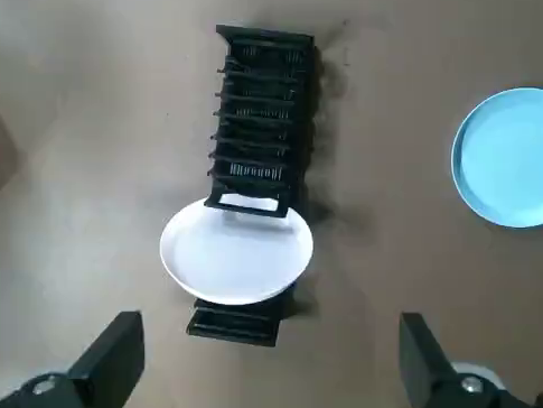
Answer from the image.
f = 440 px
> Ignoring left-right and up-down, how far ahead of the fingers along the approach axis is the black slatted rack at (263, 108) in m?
0.423 m
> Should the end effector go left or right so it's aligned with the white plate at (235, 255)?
Left
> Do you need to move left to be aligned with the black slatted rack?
Yep
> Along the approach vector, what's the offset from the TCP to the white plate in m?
0.378 m
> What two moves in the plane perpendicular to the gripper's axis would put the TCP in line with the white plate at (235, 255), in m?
Left 0.071 m and down 0.103 m
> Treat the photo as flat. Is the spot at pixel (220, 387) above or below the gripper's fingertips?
Below
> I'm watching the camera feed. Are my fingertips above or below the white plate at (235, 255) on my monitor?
Below
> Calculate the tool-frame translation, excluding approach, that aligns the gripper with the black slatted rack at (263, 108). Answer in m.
Left 0.038 m and up 0.080 m
